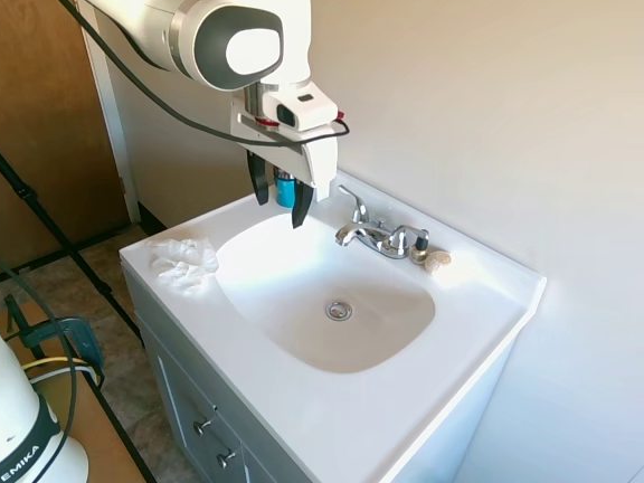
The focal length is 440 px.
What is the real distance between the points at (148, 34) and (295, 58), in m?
0.166
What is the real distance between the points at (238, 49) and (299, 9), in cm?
10.2
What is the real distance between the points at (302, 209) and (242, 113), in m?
0.165
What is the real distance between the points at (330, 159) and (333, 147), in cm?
1.6
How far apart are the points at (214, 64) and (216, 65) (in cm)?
0.2
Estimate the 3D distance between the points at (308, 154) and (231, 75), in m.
0.138
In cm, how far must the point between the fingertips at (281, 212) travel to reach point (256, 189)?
5.5
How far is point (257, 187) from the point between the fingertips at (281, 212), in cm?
5.5
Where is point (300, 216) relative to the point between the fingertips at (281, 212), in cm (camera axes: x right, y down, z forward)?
3.2, 0.5, -4.6
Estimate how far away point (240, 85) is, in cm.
47.0
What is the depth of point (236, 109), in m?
0.634
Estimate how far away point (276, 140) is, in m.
0.590
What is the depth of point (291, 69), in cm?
52.6
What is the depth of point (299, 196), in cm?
61.1
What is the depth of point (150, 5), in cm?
47.4
